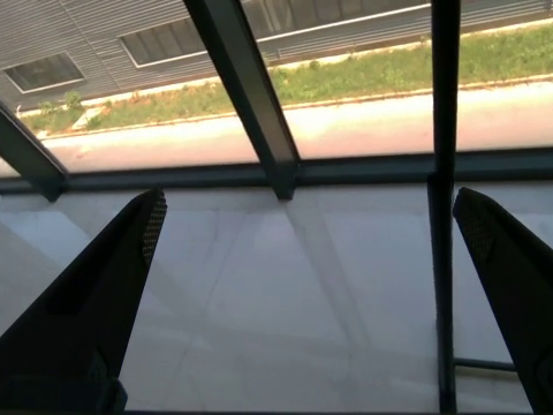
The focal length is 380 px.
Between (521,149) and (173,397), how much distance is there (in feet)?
1.681

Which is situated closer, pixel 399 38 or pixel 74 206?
pixel 399 38

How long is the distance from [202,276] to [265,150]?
19.2 cm

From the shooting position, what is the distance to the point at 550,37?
17.35 inches

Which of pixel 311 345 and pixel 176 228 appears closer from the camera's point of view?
pixel 311 345

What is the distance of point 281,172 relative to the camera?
537mm

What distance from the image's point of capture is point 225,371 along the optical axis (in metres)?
0.413

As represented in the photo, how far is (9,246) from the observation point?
707mm

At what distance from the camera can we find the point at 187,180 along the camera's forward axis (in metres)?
0.630

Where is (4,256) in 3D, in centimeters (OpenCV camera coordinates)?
(-50.0, 9.0, 69.1)

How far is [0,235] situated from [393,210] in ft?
2.436

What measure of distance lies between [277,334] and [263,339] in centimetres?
1.7

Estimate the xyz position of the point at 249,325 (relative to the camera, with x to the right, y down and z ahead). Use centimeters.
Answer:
(-3.1, 13.8, 44.1)

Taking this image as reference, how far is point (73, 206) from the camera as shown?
0.720 m

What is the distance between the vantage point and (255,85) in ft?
1.595

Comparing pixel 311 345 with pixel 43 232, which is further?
pixel 43 232

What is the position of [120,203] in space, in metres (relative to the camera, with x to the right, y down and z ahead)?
(-0.293, -0.008, 0.710)

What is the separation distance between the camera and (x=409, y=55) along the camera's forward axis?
1.576 feet

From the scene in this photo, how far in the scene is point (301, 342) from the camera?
0.407 metres

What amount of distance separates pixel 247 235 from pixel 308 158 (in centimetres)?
15.0

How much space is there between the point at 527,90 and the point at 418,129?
132 mm
